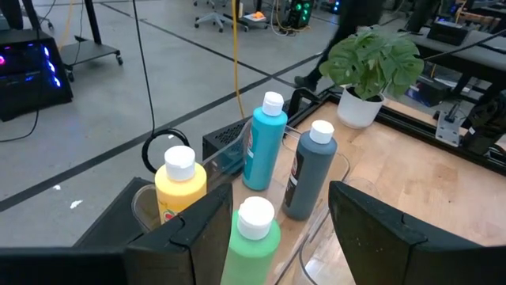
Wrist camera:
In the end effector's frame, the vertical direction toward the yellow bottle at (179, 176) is down.
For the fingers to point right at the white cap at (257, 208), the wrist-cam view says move down.
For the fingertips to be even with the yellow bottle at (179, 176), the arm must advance 115 mm.
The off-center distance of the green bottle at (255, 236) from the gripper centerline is 10 mm left.
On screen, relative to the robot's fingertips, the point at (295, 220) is lower.
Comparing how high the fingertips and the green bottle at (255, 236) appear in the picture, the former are higher.
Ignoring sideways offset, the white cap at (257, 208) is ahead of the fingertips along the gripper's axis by 74 mm.
